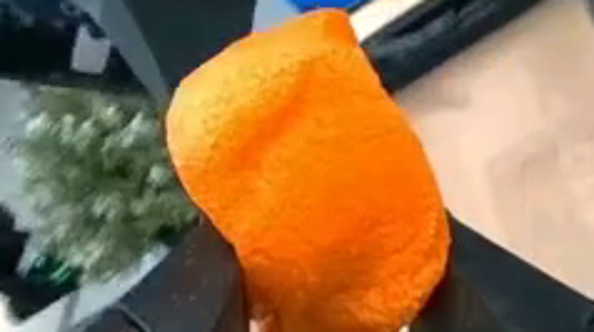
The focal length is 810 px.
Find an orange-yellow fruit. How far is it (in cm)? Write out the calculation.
Position in the image: (293, 138)
Edges: (226, 238), (416, 138)
Span in the image = √((416 - 226)² + (238 - 138)²) = 215 px
Physical span ≈ 2.4 cm
Depth = focal length · physical span / span in the image = 810 · 2.4 / 215 = 9.0 cm
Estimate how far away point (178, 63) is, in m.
0.14
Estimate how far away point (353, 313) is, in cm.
8.8
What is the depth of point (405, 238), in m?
0.09
